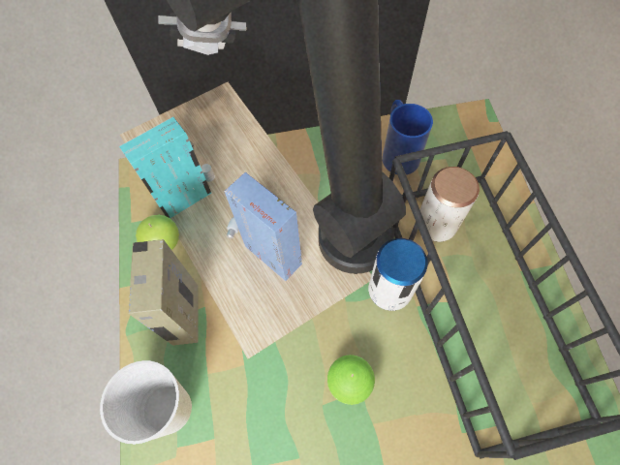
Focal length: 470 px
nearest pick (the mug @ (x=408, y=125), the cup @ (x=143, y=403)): the cup
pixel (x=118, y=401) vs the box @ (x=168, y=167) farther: the box @ (x=168, y=167)
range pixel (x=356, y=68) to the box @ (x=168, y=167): 14 in
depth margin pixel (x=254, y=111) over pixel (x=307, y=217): 22 in
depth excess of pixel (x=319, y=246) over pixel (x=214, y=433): 4 in
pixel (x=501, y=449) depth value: 24 in
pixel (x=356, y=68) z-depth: 17 in
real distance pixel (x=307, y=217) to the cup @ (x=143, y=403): 14 in
